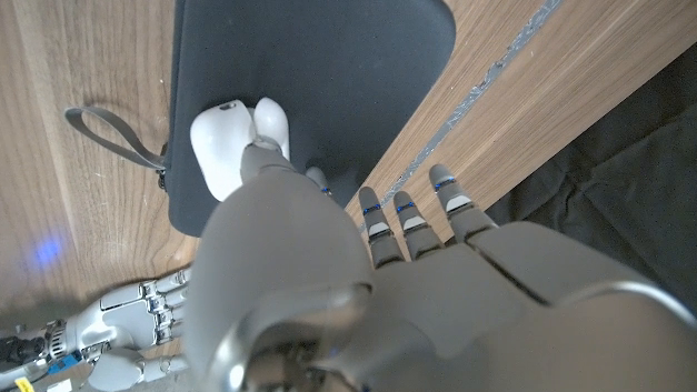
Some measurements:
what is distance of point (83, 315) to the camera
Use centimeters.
31.1
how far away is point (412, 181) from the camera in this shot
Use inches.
14.7
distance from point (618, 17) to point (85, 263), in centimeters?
66.2
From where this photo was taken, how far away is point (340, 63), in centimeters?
14.4
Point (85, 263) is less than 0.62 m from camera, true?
Yes.
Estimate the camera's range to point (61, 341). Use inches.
11.7
